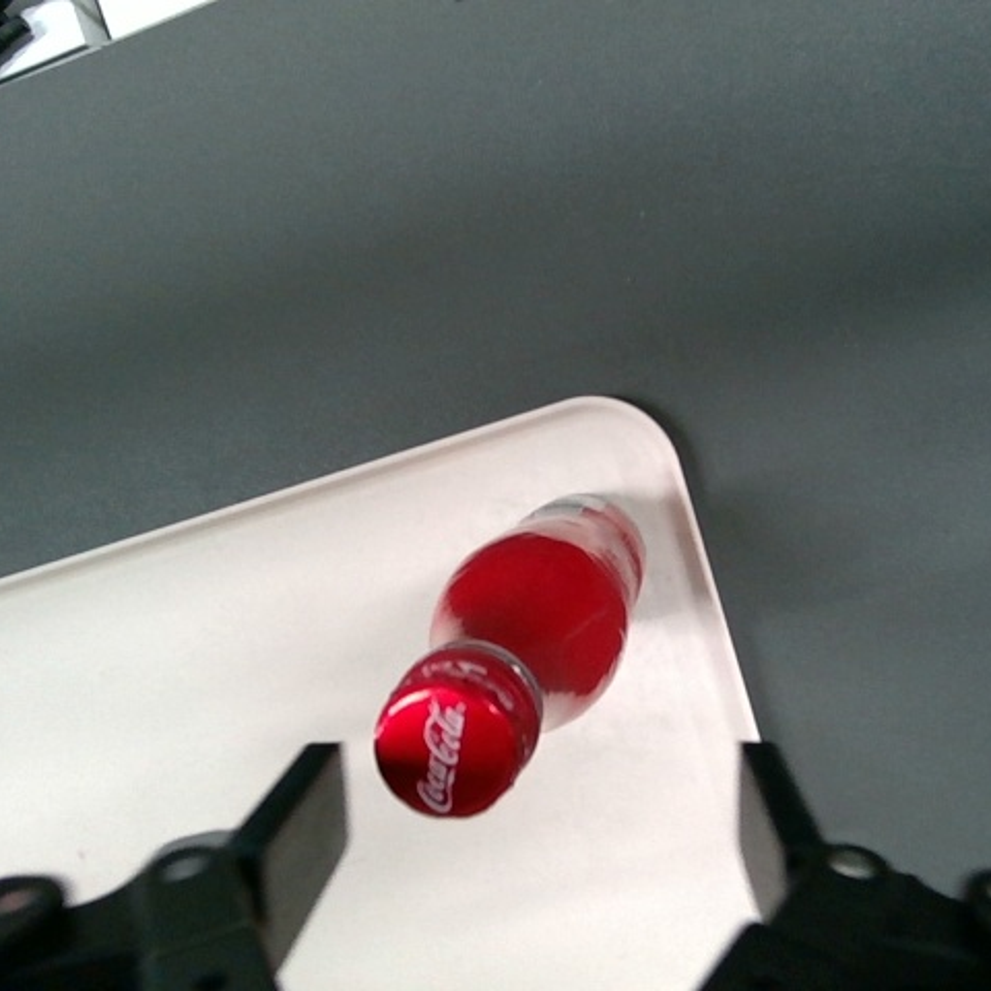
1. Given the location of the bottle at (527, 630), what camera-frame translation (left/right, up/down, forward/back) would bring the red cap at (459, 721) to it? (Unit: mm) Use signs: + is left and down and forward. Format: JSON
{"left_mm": -9, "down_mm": -9, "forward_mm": 43}
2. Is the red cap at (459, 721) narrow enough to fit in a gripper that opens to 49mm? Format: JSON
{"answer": true}
